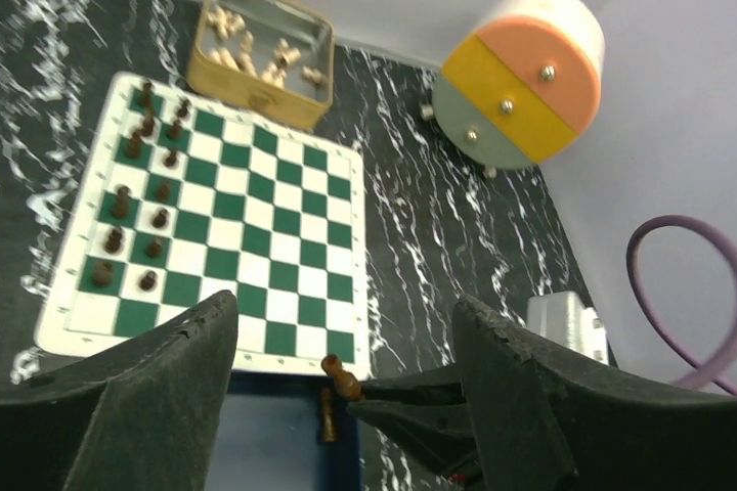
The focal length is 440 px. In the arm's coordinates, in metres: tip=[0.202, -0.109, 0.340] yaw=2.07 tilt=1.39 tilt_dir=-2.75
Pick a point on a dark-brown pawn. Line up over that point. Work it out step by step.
Dark-brown pawn: at (161, 219)
Where the gripper would land: (167, 413)
Offset right in the image ~ -0.042 m
Offset up in the image ~ 0.187 m
Image right, in the arm's axes = (cos(yaw), sin(yaw)) = (cos(2.07), sin(2.07)) = (-0.479, 0.878)
Image up, in the arm's axes = (-sin(yaw), cos(yaw)) = (-0.878, -0.479)
Move = offset right * image right + offset up * image up = -0.042 * (-0.479, 0.878) + 0.187 * (-0.878, -0.479) = (-0.144, -0.126) m
New position = tip + move = (0.202, -0.109) + (-0.144, -0.126) = (0.058, -0.235) m
Length of the move = sqrt((-0.144)**2 + (-0.126)**2) = 0.191 m
Lined up before moving (within 0.02 m)? 0.191 >= 0.02, so no
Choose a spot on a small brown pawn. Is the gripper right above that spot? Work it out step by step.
Small brown pawn: at (148, 280)
Where the gripper would land: (167, 413)
Offset right in the image ~ -0.040 m
Offset up in the image ~ 0.122 m
Image right, in the arm's axes = (cos(yaw), sin(yaw)) = (cos(2.07), sin(2.07)) = (-0.479, 0.878)
Image up, in the arm's axes = (-sin(yaw), cos(yaw)) = (-0.878, -0.479)
Move = offset right * image right + offset up * image up = -0.040 * (-0.479, 0.878) + 0.122 * (-0.878, -0.479) = (-0.088, -0.094) m
New position = tip + move = (0.202, -0.109) + (-0.088, -0.094) = (0.114, -0.203) m
Length of the move = sqrt((-0.088)**2 + (-0.094)**2) = 0.129 m
Lined up (within 0.02 m)? 0.129 >= 0.02, so no
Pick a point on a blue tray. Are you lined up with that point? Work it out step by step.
Blue tray: at (272, 455)
Where the gripper would land: (167, 413)
Offset right in the image ~ 0.104 m
Offset up in the image ~ -0.033 m
Image right, in the arm's axes = (cos(yaw), sin(yaw)) = (cos(2.07), sin(2.07)) = (-0.479, 0.878)
Image up, in the arm's axes = (-sin(yaw), cos(yaw)) = (-0.878, -0.479)
Move = offset right * image right + offset up * image up = 0.104 * (-0.479, 0.878) + (-0.033) * (-0.878, -0.479) = (-0.021, 0.107) m
New position = tip + move = (0.202, -0.109) + (-0.021, 0.107) = (0.181, -0.002) m
Length of the move = sqrt((-0.021)**2 + 0.107**2) = 0.109 m
Lined up (within 0.02 m)? 0.109 >= 0.02, so no
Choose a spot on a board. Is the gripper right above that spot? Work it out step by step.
Board: at (260, 235)
Where the gripper would land: (167, 413)
Offset right in the image ~ 0.069 m
Offset up in the image ~ 0.203 m
Image right, in the arm's axes = (cos(yaw), sin(yaw)) = (cos(2.07), sin(2.07)) = (-0.479, 0.878)
Image up, in the arm's axes = (-sin(yaw), cos(yaw)) = (-0.878, -0.479)
Move = offset right * image right + offset up * image up = 0.069 * (-0.479, 0.878) + 0.203 * (-0.878, -0.479) = (-0.211, -0.037) m
New position = tip + move = (0.202, -0.109) + (-0.211, -0.037) = (-0.009, -0.146) m
Length of the move = sqrt((-0.211)**2 + (-0.037)**2) = 0.214 m
Lined up (within 0.02 m)? 0.214 >= 0.02, so no
